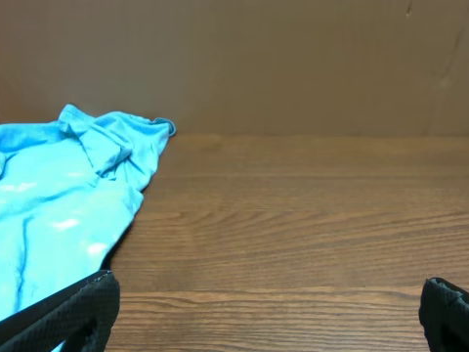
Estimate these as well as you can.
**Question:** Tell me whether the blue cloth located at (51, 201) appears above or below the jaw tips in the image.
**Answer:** above

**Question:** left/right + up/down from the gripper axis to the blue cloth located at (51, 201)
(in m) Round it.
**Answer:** 0.25 left, 0.11 down

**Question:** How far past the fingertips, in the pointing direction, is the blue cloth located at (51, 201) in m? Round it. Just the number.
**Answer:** 0.23

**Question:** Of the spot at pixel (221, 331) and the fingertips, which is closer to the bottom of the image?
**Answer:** the spot at pixel (221, 331)

